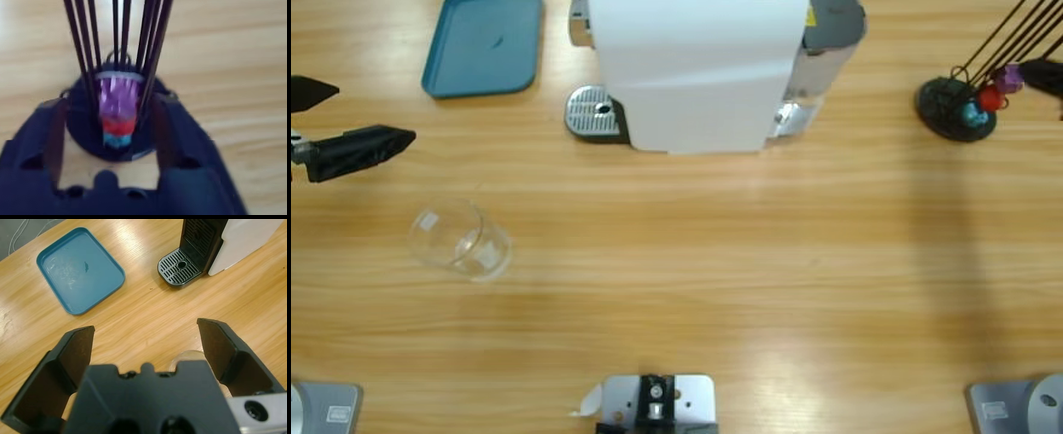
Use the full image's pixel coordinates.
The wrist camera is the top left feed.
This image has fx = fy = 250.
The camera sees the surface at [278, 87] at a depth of 293 mm.
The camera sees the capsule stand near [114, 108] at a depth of 163 mm.
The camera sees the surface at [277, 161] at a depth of 260 mm.
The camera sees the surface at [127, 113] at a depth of 169 mm.
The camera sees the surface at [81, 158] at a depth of 239 mm.
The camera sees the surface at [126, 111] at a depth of 167 mm.
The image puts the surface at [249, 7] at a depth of 336 mm.
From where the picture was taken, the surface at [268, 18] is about 331 mm away.
